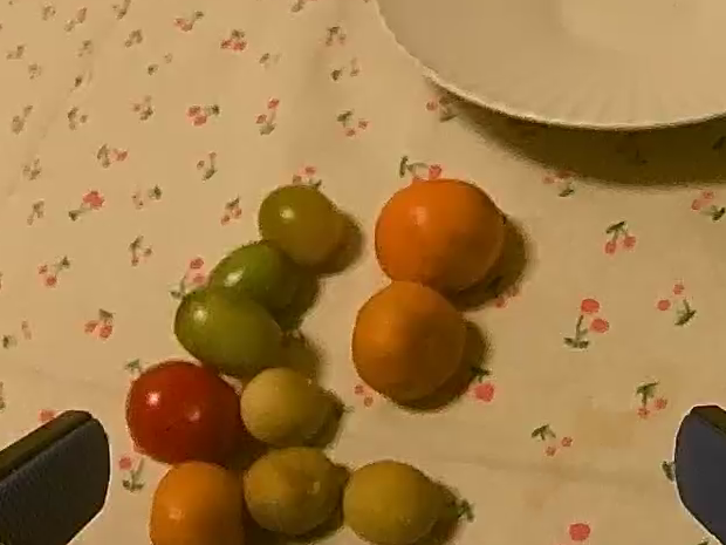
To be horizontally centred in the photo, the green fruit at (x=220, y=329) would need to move right.
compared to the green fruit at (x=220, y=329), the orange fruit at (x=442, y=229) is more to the right in this shot.
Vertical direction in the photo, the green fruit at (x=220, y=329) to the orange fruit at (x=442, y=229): up.
